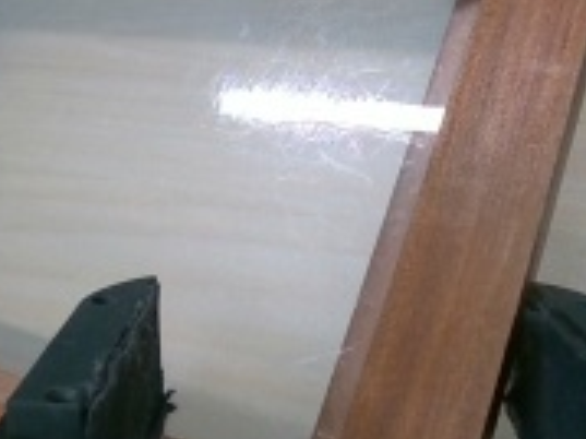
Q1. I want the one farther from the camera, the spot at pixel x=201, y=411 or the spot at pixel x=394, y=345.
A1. spot at pixel x=201, y=411

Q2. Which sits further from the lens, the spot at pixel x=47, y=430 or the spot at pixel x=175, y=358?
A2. spot at pixel x=175, y=358

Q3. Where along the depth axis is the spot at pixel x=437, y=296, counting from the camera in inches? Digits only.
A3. 3.4

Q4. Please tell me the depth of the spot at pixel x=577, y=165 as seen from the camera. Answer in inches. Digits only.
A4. 6.5

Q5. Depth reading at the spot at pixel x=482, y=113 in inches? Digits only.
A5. 3.8

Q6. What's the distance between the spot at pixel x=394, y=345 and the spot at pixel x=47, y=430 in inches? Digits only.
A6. 1.6

